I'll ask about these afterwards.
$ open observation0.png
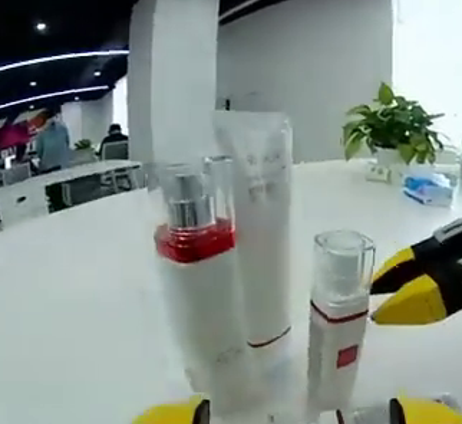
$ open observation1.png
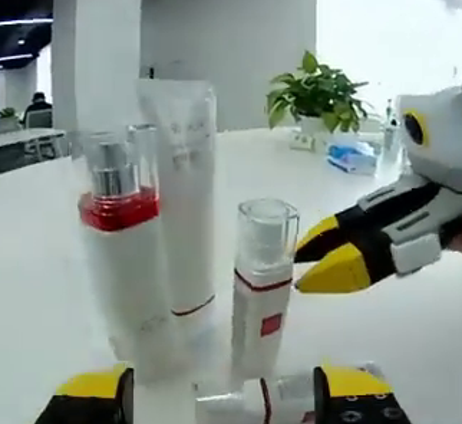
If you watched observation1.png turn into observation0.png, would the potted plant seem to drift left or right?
right
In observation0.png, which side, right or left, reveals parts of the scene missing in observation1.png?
left
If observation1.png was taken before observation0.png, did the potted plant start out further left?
yes
